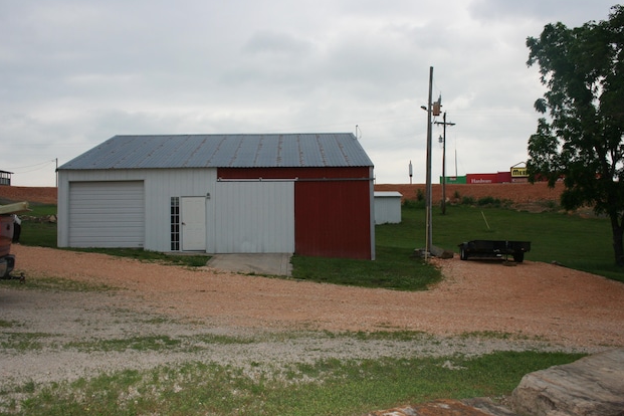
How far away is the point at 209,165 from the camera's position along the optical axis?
22.2 metres

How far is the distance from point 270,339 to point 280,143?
18.7m

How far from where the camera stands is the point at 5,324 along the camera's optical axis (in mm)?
8569

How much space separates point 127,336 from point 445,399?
15.0 feet

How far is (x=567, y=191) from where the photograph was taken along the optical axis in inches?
989

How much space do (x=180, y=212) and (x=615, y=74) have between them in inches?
586

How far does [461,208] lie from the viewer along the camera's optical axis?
52.2m

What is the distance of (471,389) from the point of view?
5881 millimetres

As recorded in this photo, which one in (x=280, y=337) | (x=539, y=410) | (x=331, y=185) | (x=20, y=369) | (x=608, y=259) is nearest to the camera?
(x=539, y=410)

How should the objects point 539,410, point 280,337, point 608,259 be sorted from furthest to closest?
point 608,259 > point 280,337 > point 539,410

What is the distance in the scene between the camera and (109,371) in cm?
604

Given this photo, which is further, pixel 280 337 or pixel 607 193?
pixel 607 193

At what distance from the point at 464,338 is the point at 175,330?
13.8ft

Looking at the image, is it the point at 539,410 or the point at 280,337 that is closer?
the point at 539,410

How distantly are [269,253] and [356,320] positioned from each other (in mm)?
11803

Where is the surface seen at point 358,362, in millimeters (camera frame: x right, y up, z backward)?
(527, -1757, -6825)

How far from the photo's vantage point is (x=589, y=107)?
74.9 ft

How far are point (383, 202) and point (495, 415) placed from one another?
125 ft

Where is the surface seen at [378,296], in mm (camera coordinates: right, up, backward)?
(1503, -2015, -13572)

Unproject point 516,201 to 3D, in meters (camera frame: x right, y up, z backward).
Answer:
(19.29, 0.61, -56.33)

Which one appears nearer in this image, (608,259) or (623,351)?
(623,351)

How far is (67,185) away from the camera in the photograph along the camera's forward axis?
22.5 metres

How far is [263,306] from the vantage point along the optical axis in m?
11.5
